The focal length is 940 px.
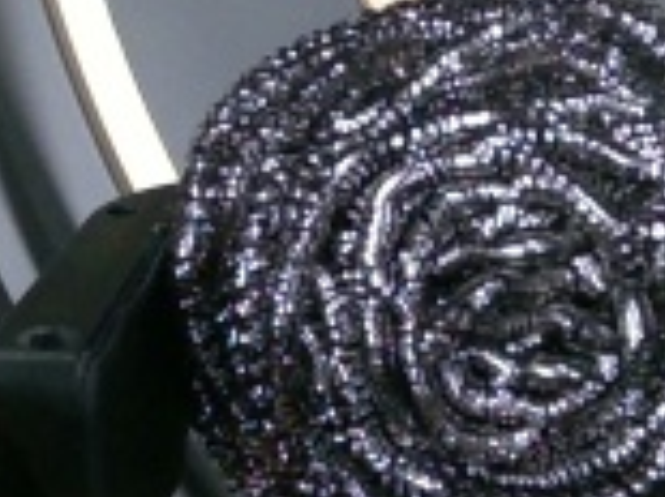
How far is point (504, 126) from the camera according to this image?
0.063m

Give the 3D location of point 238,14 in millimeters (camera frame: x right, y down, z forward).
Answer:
(-13, -32, 126)

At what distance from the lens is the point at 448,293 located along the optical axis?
6.4cm

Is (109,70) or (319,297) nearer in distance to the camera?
(319,297)

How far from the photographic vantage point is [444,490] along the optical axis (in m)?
0.066

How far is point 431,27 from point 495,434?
0.096 ft

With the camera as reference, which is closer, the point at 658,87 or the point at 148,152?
the point at 658,87

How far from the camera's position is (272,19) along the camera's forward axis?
0.413 ft

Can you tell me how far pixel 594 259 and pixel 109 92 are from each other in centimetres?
8.6

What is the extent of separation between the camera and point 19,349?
0.066 metres

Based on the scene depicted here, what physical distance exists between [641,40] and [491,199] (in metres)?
0.016

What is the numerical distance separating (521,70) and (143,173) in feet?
0.252

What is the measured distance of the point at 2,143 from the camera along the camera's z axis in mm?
132

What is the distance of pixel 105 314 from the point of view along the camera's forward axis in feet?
0.233

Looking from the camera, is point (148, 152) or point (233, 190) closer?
point (233, 190)

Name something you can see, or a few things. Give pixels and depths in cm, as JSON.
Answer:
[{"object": "round steel-wool scourer", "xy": [495, 289], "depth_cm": 6.3}]

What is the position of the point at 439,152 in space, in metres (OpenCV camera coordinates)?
(0.007, -0.007, 0.063)

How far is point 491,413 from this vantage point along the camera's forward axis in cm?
6.4
